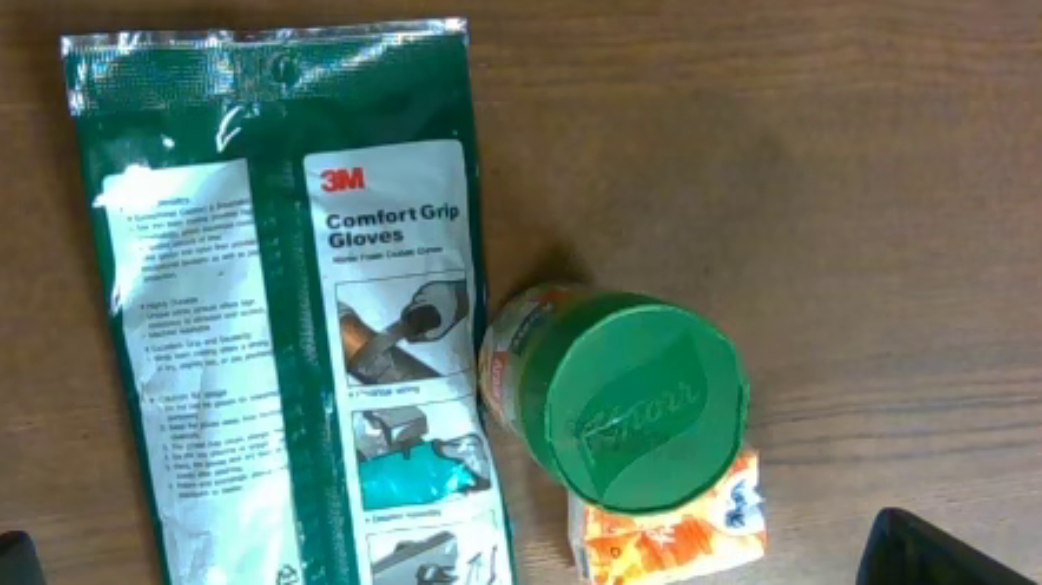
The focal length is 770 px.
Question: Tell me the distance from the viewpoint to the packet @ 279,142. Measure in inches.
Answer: 10.7

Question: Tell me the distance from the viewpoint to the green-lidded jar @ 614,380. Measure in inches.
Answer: 8.9

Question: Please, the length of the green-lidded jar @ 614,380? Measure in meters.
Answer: 0.088

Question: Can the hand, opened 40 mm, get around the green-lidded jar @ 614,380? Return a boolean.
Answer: false

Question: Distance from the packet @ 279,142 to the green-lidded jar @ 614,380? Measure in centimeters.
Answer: 14.2

